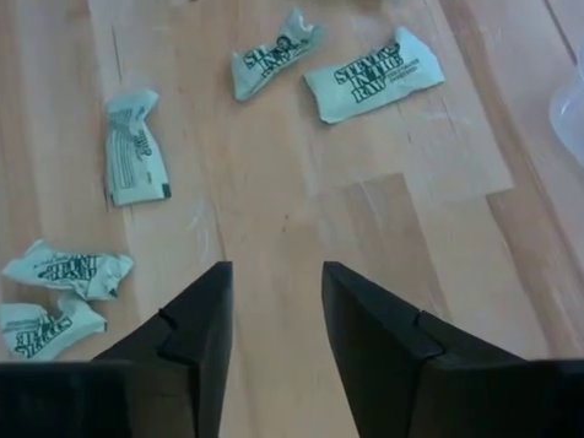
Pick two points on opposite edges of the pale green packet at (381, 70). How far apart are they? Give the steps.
Actual span ≈ 5.7 cm
Edges: (316, 96), (430, 51)
Apparent span = √((430 − 316)² + (96 − 51)²) = 123 px
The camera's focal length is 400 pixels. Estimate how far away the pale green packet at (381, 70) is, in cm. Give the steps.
Distance from the camera = focal length × actual span ÷ apparent span = 400 × 5.7 ÷ 123 = 18.5 cm
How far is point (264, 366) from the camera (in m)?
0.174
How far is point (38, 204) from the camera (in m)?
0.206
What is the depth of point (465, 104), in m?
0.182
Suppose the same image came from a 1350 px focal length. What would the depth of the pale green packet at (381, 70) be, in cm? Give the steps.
Distance from the camera = focal length × actual span ÷ apparent span = 1350 × 5.7 ÷ 123 = 62.6 cm
